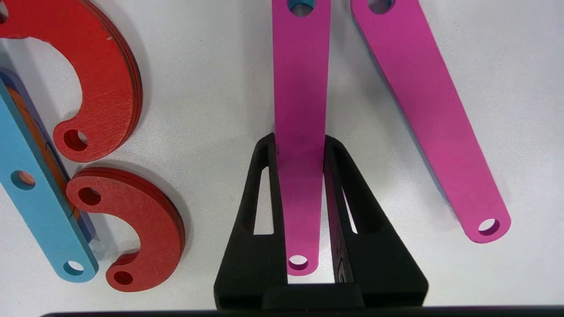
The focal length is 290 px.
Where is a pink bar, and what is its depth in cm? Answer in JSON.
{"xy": [396, 31], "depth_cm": 9.8}
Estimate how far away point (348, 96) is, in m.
0.119
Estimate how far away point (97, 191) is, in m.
0.135
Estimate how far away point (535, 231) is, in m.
0.146
